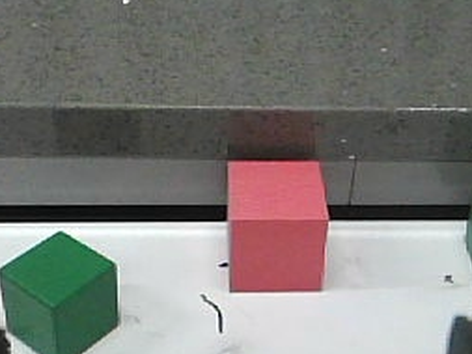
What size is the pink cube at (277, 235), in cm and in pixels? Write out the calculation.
Real size ~ 8.1 cm
Edges: (277, 161), (277, 289)
Size in the image = 289 - 161 = 128 px
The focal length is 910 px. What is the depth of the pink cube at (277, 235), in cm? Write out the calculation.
Distance = focal length * real size / size in the image = 910 * 8.1 / 128 = 57.6 cm
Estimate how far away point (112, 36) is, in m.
0.650
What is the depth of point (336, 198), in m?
0.630
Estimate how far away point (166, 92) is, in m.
0.591
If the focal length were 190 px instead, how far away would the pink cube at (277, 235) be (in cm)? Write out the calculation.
Distance = focal length * real size / size in the image = 190 * 8.1 / 128 = 12.0 cm
